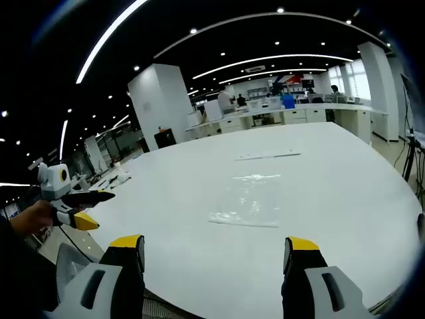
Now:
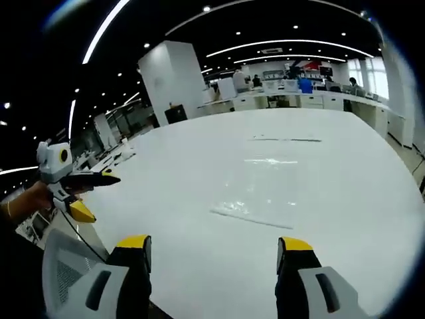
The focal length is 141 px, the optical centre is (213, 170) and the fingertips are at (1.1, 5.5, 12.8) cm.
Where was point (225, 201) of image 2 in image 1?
[219, 212]
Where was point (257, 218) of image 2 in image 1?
[249, 223]
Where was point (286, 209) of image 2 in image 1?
[276, 214]
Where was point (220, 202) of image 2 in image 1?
[215, 213]
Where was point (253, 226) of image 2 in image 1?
[246, 229]
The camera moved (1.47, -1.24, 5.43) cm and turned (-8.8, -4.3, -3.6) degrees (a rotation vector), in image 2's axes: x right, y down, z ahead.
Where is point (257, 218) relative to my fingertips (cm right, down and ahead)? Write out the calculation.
In image 1: (249, 223)
Lens distortion: small
Without the rotation = (249, 223) rotated by (8.8, 4.3, 3.6) degrees = (256, 203)
Disparity in y = 203 - 218 = -15 px
Pixels from centre = 203 - 170 = 33 px
Depth = (focal length · move down - pixels from centre · move ahead) / disparity = (141 · (-1.24) - 33 · 5.43) / (-15) = (-174.84 - 179.19) / (-15) = -354.03 / (-15) = 23.6 cm
Right of the camera ≈ 8.0 cm
Down from the camera ≈ 8.8 cm
Offset = (right, down, depth) - fingertips = (8.0, 8.8, 23.6) - (1.1, 5.5, 12.8) = (6.9, 3.3, 10.8) cm
Between the fingers? no
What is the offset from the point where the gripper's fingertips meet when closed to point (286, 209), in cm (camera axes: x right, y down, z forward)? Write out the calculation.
In image 1: (276, 214)
Lens distortion: significant, but it mostly cancels in the depth
Without the rotation = (276, 214) rotated by (8.8, 4.3, 3.6) degrees = (284, 196)
Disparity in y = 196 - 209 = -13 px
Pixels from centre = 196 - 170 = 26 px
Depth = (focal length · move down - pixels from centre · move ahead) / disparity = (141 · (-1.24) - 26 · 5.43) / (-13) = (-174.84 - 141.18) / (-13) = -316.02 / (-13) = 24.3 cm
Right of the camera ≈ 14.5 cm
Down from the camera ≈ 7.6 cm
Offset = (right, down, depth) - fingertips = (14.5, 7.6, 24.3) - (1.1, 5.5, 12.8) = (13.4, 2.1, 11.5) cm
Between the fingers? no
